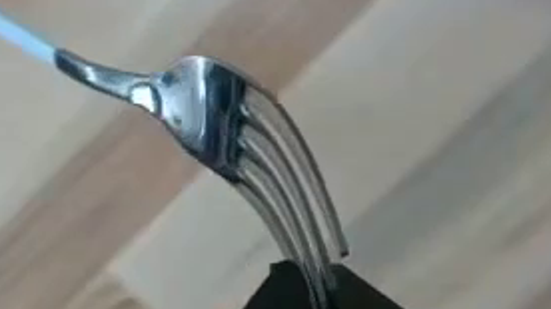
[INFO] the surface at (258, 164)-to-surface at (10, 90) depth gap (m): 0.082
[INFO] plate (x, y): no plate visible
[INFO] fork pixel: (202, 110)
